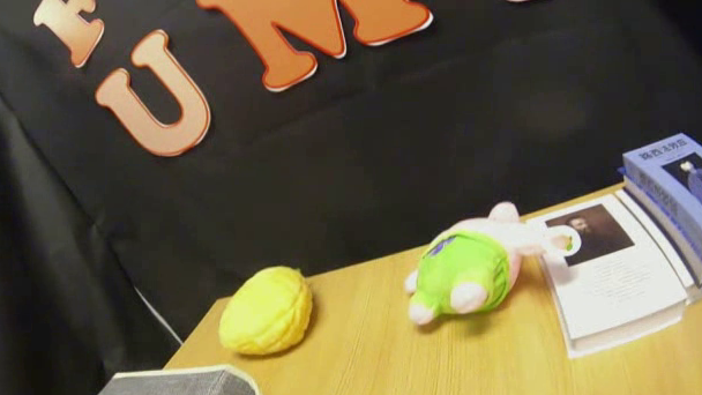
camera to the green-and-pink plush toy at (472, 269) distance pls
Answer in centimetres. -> 40.6 centimetres
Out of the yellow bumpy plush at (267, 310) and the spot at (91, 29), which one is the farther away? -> The spot at (91, 29)
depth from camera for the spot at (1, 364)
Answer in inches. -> 20.5 inches
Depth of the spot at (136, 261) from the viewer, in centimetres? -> 96.0 centimetres
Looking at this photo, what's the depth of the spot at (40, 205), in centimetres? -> 79.3 centimetres
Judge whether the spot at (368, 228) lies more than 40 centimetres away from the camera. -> Yes
